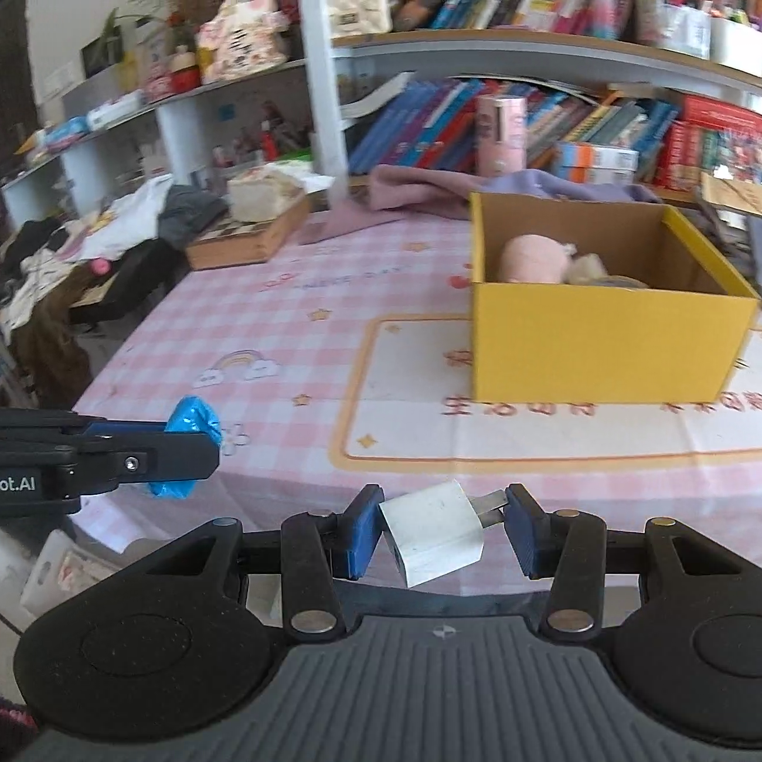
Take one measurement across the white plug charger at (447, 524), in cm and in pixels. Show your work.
True span: about 2.8 cm
Opposite edges: (435, 485), (462, 568)
Apparent span = sqrt((462 - 435)^2 + (568 - 485)^2) = 87 px
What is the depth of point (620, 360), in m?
0.34
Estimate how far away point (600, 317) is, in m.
0.31
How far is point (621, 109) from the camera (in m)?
0.66
